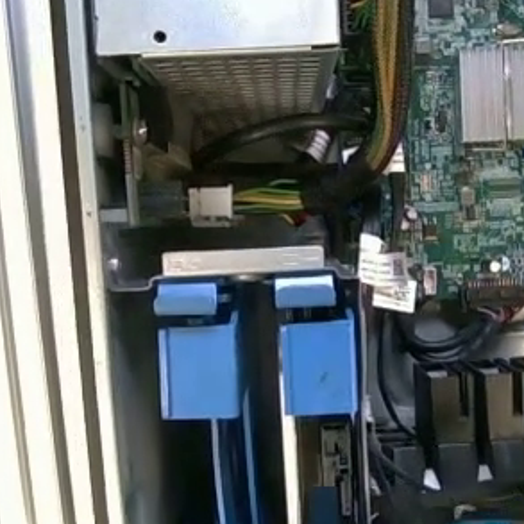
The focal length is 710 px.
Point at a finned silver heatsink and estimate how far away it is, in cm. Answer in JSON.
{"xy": [508, 84], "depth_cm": 32.0}
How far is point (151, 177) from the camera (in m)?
0.222
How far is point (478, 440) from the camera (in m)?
0.269
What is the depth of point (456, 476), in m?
0.263
